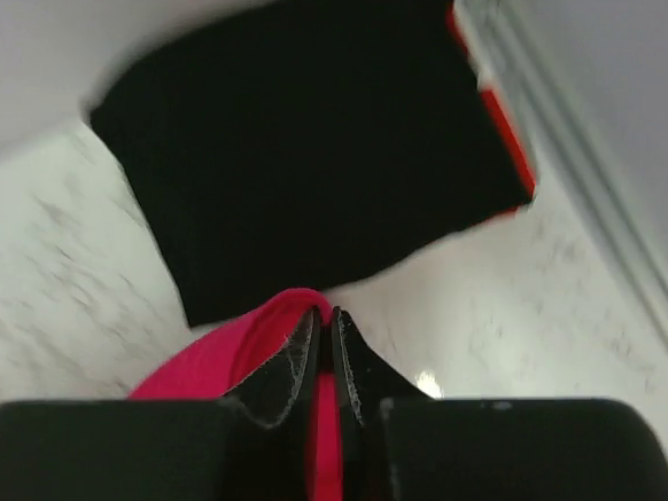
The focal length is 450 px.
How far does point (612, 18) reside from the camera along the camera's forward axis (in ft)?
1.194

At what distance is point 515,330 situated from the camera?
39.7 centimetres

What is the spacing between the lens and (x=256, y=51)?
36.8 centimetres

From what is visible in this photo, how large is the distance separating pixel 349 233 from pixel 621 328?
25.4 centimetres

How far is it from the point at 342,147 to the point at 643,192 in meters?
0.279

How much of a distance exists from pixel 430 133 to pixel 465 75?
5.4cm

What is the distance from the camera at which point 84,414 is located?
3.4 cm

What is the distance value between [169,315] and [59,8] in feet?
0.879

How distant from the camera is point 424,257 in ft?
1.373

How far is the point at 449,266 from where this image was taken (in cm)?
41.4

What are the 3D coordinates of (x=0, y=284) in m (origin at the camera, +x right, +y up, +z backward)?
(-0.347, -0.036, -0.460)

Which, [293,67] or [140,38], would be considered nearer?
[293,67]

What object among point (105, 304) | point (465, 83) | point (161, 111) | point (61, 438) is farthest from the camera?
point (105, 304)

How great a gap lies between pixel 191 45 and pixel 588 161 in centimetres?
37.7

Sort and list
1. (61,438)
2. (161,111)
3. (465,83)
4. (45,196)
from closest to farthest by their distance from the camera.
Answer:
(61,438)
(465,83)
(161,111)
(45,196)

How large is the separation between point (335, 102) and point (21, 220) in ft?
1.189

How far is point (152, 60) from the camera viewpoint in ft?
1.271

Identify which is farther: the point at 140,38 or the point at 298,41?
the point at 140,38

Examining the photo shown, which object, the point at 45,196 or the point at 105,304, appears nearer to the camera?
the point at 105,304

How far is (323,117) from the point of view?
362 millimetres

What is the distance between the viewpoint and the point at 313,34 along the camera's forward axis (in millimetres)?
363

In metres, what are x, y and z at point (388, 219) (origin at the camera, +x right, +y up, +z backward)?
(0.043, 0.024, -0.358)

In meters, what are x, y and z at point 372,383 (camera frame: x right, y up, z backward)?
(0.007, -0.026, -0.086)
